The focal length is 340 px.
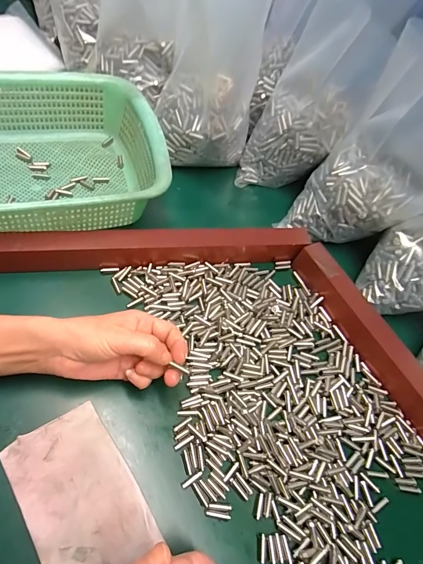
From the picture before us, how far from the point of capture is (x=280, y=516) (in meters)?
0.288

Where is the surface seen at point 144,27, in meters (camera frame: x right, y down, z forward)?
(-0.098, -0.330, 0.484)

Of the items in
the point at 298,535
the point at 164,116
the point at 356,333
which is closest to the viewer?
the point at 298,535

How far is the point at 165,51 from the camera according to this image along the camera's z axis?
0.474 meters

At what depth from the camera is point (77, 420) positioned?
28.4cm

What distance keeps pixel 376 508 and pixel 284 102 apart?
0.468 metres

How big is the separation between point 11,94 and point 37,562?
0.603m

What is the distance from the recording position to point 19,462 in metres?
0.250

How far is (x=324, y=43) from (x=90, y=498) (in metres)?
0.515

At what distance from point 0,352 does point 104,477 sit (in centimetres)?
13.8

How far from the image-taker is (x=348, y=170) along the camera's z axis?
0.448 m

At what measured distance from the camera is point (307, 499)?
0.983 ft

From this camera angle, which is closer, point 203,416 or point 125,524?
point 125,524

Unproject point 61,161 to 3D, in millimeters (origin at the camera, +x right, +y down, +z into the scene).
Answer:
(-209, -159, 458)

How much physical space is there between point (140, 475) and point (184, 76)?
0.489 m

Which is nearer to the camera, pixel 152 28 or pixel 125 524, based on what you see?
pixel 125 524

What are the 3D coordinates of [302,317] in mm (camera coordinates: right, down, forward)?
(99, 47, 412)

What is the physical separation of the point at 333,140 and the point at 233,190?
0.451 ft

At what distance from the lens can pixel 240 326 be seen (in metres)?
0.381

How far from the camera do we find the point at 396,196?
440mm

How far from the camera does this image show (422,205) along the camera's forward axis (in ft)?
1.345

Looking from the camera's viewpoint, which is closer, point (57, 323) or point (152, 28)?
point (57, 323)

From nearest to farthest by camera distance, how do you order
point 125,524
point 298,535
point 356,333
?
point 125,524, point 298,535, point 356,333
